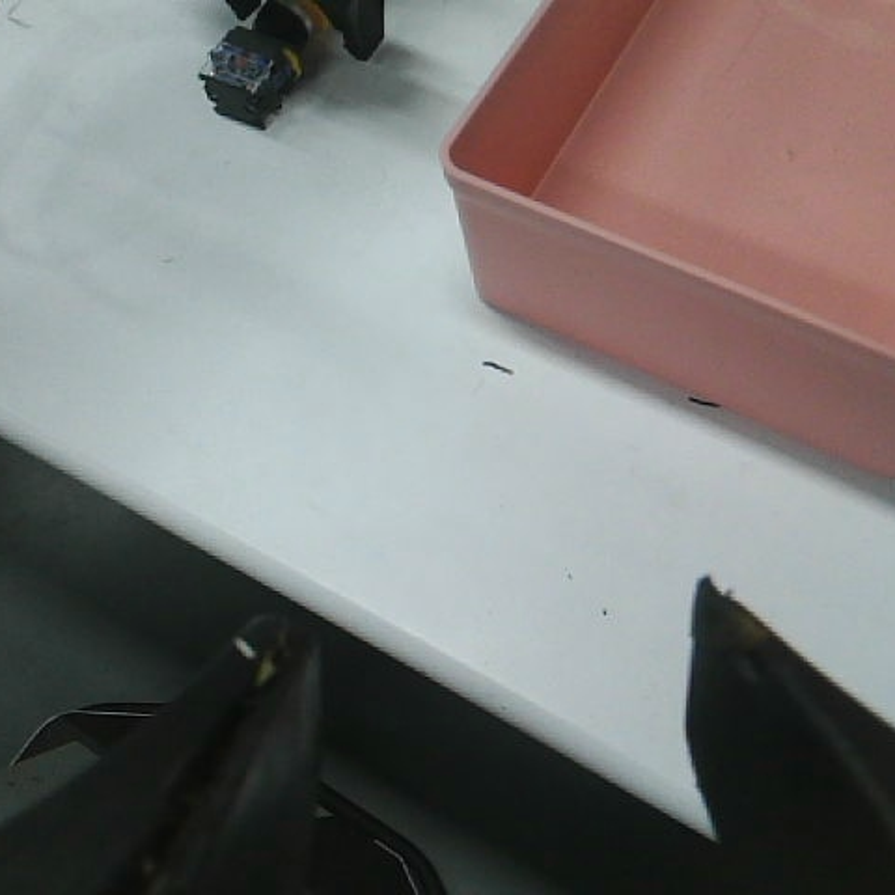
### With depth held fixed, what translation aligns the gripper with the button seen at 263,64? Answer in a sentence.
Aligning the claw with the button seen at 263,64 in the tool frame takes 120 millimeters to the left and 78 millimeters up.

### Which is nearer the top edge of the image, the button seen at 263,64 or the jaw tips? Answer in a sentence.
The button seen at 263,64 is nearer the top of the image than the jaw tips.

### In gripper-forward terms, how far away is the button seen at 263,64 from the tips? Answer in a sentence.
The gripper's remaining advance to be level with the button seen at 263,64 is 424 millimeters.

